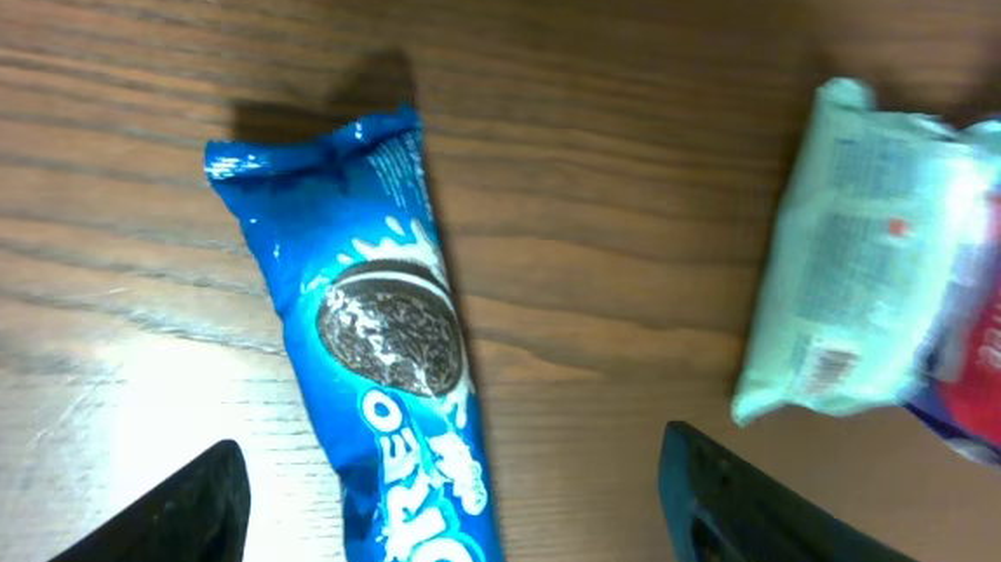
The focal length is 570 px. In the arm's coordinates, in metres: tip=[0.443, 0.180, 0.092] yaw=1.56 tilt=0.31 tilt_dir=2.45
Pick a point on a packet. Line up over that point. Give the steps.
Packet: at (880, 258)
Spot straight below the gripper: (396, 363)
Offset right in the image: about 0.170 m
Offset up in the image: about 0.022 m
Image right, in the arm's axes = (cos(yaw), sin(yaw)) = (cos(1.56), sin(1.56)) = (0.011, 1.000)
Image up, in the arm's axes = (-sin(yaw), cos(yaw)) = (-1.000, 0.011)
Move = offset right * image right + offset up * image up = 0.170 * (0.011, 1.000) + 0.022 * (-1.000, 0.011) = (-0.020, 0.170) m
Goal = tip + move = (0.443, 0.180) + (-0.020, 0.170) = (0.423, 0.350) m
Length of the move = sqrt((-0.020)^2 + 0.170^2) = 0.171 m
Already lined up (within 0.02 m)? 0.171 >= 0.02, so no
